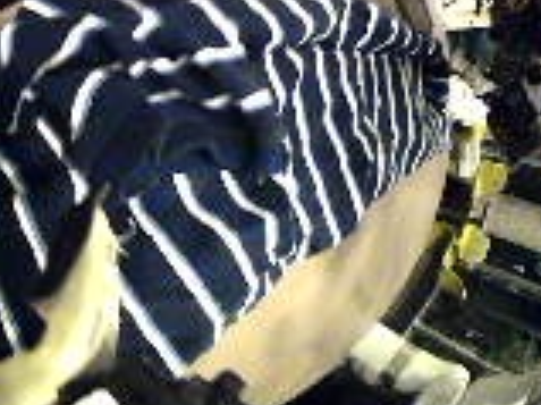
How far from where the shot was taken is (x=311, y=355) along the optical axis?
0.376m

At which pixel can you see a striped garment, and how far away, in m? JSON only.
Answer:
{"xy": [178, 175], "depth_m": 0.133}

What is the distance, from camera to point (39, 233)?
80mm

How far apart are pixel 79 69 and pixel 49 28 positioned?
0.022m

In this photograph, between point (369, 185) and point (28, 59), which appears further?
point (369, 185)

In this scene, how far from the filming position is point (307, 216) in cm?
21.0

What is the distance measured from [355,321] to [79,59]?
1.607 ft

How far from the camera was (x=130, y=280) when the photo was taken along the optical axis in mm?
106

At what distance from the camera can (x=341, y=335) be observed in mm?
416

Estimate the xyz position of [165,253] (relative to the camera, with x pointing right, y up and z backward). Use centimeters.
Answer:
(-4.8, -2.6, -11.8)

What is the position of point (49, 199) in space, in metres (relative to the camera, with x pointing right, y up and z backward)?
(-0.090, -0.003, -0.082)

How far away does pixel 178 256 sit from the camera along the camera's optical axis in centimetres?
12.1

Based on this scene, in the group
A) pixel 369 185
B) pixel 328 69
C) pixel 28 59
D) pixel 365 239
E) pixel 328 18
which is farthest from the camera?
pixel 365 239

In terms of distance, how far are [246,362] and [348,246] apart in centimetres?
16.9

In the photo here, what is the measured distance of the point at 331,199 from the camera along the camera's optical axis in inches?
8.68

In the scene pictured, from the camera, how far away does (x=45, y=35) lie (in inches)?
2.24

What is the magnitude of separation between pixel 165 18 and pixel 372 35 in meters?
0.181

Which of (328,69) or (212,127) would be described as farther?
(328,69)
